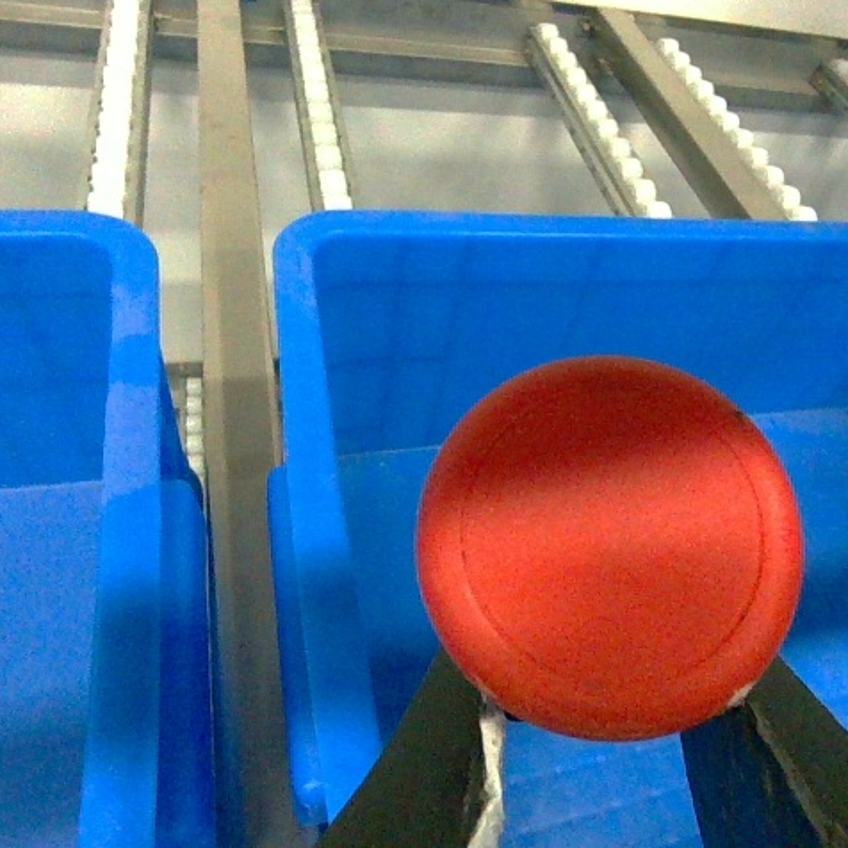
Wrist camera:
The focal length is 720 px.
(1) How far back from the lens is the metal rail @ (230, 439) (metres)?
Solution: Around 0.403 m.
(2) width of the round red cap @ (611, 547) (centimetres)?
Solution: Around 3.6 cm.
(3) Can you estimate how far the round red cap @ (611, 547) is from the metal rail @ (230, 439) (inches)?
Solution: Around 15.0 in.
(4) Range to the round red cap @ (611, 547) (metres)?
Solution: Around 0.066 m.
